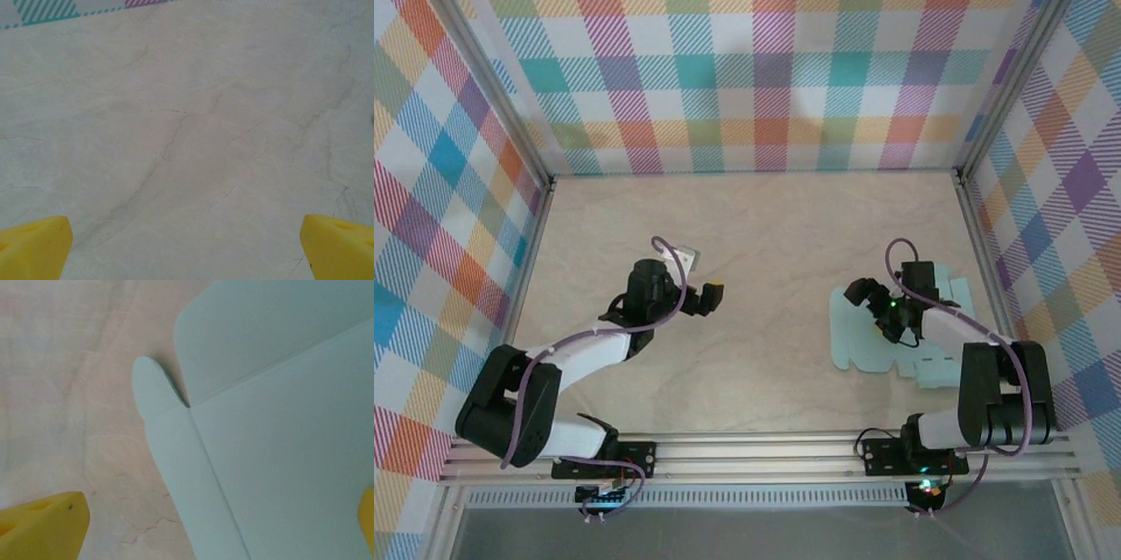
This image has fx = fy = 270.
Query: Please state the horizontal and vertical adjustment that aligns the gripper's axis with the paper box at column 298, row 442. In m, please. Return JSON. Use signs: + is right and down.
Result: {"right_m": 0.029, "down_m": -0.013}
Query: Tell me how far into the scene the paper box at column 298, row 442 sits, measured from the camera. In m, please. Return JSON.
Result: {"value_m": 0.103}
